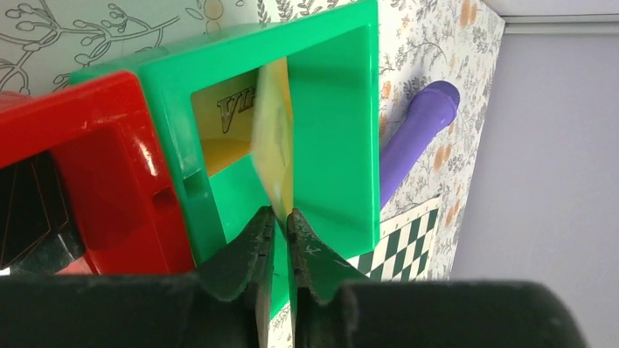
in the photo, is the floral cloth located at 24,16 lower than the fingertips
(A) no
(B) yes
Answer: (A)
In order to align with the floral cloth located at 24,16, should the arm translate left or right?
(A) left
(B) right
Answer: (A)
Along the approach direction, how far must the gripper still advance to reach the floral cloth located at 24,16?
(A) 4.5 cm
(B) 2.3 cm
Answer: (A)
